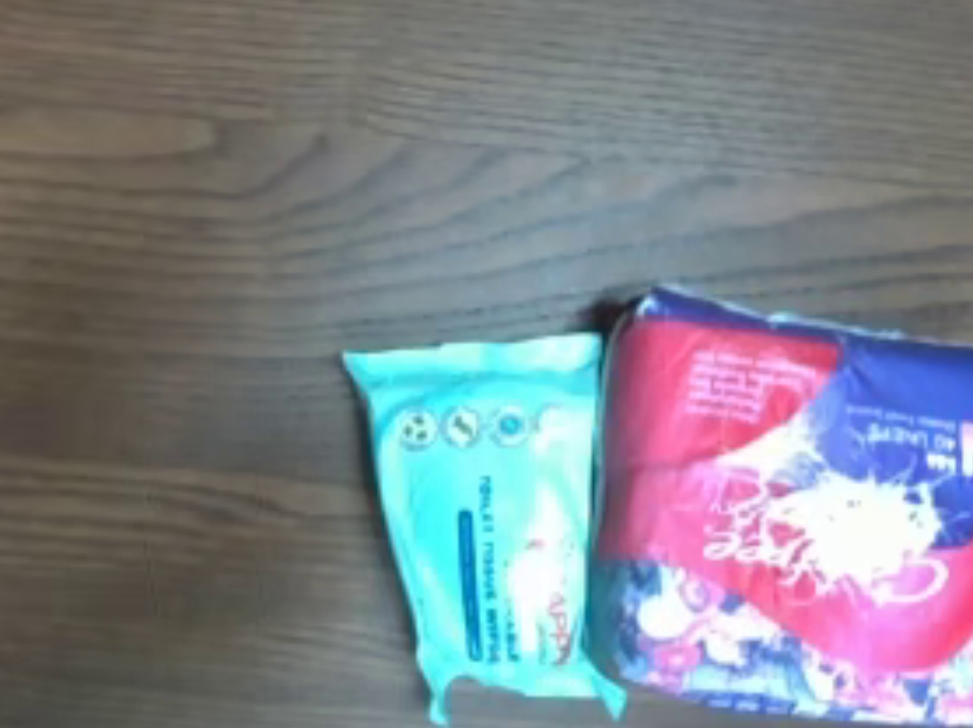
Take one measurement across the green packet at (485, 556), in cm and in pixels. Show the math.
Physical span ~ 11.4 cm
Endpoints: (472, 346), (493, 684)
Span in the image = sqrt((493 - 472)**2 + (684 - 346)**2) = 339 px
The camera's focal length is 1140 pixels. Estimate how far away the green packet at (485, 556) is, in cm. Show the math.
Depth = focal length * physical span / span in the image = 1140 * 11.4 / 339 = 38.3 cm
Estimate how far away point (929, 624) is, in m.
0.347
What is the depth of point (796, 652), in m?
0.346
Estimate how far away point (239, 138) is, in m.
0.403
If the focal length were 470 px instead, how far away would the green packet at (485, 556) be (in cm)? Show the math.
Depth = focal length * physical span / span in the image = 470 * 11.4 / 339 = 15.8 cm
